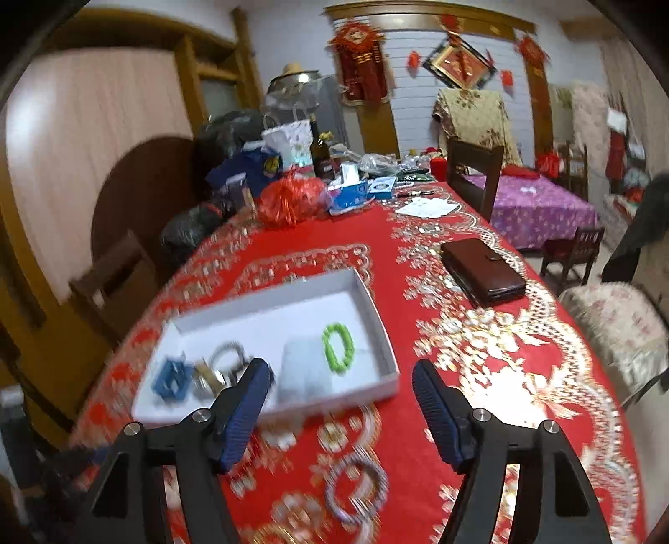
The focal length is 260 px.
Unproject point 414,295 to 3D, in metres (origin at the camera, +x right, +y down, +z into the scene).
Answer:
(0.113, -0.002, 0.361)

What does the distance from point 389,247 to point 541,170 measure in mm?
3089

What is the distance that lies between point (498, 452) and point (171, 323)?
474 mm

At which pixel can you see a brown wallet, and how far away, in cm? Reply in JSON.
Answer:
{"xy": [482, 270], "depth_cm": 34.3}

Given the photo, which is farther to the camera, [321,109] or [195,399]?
[321,109]

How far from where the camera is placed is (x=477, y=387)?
0.224 meters

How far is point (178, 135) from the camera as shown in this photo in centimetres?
122.5

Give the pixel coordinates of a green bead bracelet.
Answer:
[338, 346]

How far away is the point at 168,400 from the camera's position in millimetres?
285

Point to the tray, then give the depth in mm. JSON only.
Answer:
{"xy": [376, 317], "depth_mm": 302}

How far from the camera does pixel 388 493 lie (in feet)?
0.543

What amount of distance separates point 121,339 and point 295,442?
33.35 inches

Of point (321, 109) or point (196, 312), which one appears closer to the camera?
point (196, 312)

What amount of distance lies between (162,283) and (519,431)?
1.190 metres

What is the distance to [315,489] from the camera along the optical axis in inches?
7.07

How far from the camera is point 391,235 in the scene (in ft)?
1.740

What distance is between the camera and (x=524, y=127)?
186.7 cm

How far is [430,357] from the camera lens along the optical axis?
271 mm

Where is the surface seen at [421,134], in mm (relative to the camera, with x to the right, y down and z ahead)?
(899, -1726, 2235)

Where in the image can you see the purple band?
(356, 487)

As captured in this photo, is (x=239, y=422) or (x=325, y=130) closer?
(x=239, y=422)
